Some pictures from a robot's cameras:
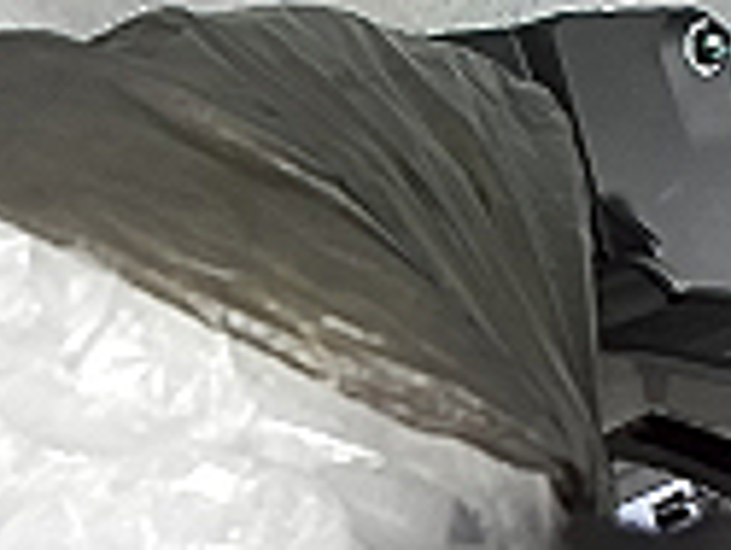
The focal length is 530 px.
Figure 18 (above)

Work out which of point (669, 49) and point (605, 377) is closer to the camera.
point (605, 377)

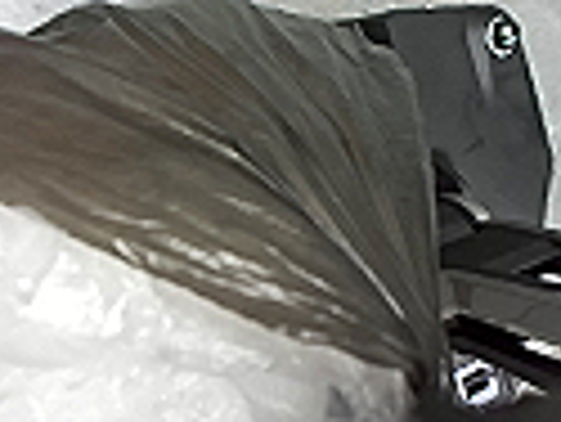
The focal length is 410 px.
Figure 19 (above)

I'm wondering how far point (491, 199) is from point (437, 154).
105 mm

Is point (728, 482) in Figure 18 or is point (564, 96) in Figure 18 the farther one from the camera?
point (564, 96) in Figure 18

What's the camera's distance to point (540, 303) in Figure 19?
222 mm

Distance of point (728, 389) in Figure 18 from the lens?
220 mm

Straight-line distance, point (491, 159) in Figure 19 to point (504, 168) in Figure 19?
27 mm

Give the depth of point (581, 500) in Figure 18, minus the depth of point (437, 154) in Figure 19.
-406 mm

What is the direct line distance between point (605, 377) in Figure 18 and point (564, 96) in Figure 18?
335 mm

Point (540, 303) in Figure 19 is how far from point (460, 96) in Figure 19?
390 mm

